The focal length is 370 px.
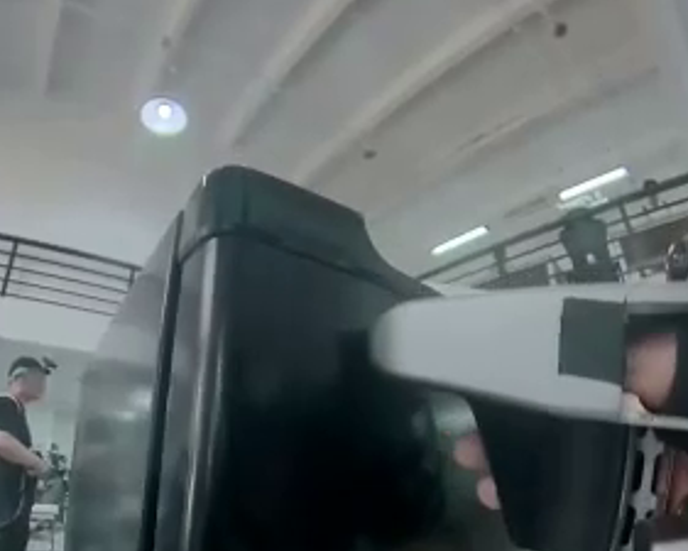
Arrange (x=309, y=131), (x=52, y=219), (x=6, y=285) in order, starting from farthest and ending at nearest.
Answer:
(x=309, y=131) > (x=52, y=219) > (x=6, y=285)

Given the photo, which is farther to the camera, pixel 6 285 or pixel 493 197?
pixel 493 197

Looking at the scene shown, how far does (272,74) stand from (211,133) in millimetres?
1487

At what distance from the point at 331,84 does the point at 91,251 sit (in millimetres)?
4106

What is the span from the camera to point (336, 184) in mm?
7124

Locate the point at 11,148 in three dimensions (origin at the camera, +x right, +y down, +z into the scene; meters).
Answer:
(-4.230, -2.166, 3.993)

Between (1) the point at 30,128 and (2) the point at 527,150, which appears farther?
(2) the point at 527,150

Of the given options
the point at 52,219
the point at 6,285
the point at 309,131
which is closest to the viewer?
the point at 6,285

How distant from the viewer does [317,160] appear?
21.625 ft

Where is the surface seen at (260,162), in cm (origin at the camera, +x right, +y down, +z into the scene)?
(-137.8, -203.3, 675.5)

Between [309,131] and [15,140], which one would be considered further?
[309,131]

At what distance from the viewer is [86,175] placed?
4644mm

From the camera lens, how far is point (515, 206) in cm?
724.7

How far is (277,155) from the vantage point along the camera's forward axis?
21.877 ft

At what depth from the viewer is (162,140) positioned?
571.8 cm

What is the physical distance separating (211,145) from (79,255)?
10.065 ft

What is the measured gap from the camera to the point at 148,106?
13.716ft

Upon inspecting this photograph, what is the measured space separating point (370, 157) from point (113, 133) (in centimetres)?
401.1

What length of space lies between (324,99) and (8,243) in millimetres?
4819

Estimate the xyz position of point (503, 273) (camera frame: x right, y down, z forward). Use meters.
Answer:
(1.855, -0.094, 4.560)

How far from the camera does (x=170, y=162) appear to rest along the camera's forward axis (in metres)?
5.68

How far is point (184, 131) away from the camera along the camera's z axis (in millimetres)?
5959

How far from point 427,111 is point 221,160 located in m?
3.32
